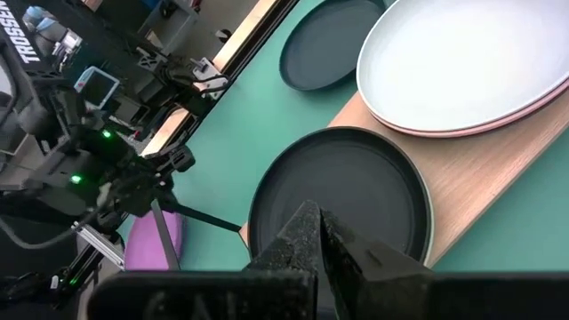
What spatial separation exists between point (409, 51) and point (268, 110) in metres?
0.27

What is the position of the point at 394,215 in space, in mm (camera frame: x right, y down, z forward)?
(100, 50, 264)

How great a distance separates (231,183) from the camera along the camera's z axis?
0.50m

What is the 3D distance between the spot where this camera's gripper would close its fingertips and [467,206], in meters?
0.21

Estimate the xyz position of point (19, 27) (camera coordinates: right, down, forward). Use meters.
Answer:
(-0.353, -0.178, 0.379)

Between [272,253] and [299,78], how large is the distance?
45.5 centimetres

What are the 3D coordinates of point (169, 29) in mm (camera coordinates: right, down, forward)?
(-1029, -1167, 2528)

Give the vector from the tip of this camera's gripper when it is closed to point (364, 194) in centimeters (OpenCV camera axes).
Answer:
(6.8, 1.4, 17.8)

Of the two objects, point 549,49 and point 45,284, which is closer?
point 549,49

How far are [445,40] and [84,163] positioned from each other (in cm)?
42.8

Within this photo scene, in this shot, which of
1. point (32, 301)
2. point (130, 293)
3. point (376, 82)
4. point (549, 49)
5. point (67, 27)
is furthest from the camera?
point (32, 301)

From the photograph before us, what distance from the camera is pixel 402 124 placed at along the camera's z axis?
0.880ft

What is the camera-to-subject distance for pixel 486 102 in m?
0.25

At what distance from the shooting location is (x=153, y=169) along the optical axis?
17.32 inches

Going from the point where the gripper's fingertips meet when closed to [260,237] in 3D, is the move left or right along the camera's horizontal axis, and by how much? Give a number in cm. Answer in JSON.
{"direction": "left", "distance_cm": 3.9}

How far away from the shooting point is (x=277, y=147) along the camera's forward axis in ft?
1.55

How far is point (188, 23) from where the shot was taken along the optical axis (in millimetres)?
2387

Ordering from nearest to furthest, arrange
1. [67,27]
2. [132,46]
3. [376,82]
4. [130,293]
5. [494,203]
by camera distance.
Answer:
[130,293] < [494,203] < [376,82] < [67,27] < [132,46]

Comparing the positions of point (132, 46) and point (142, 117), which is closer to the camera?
point (132, 46)

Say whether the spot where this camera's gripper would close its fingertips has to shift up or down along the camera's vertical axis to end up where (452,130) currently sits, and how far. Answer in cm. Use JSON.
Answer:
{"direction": "up", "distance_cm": 4.4}

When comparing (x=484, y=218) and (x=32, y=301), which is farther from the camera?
(x=32, y=301)

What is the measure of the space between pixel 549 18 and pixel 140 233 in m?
0.70

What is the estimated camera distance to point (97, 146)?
0.35 meters

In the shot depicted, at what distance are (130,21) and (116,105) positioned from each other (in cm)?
130.0

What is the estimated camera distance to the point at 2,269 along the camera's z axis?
2.123ft

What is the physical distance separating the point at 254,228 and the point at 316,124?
0.19 meters

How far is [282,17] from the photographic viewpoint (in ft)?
1.97
